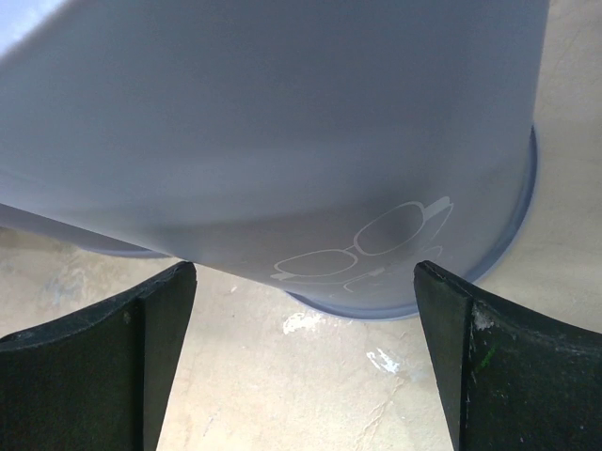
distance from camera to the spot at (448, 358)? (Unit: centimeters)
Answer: Its depth is about 11.6 centimeters.
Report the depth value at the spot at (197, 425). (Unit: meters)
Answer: The camera is 0.325 meters from the spot at (197, 425).
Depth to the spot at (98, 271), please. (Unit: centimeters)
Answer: Roughly 41.6 centimeters.
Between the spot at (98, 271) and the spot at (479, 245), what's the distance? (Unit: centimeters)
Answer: Best guess: 39.5 centimeters.
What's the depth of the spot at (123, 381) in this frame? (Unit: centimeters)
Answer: That's 9.2 centimeters.
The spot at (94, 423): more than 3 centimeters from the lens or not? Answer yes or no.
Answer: Yes
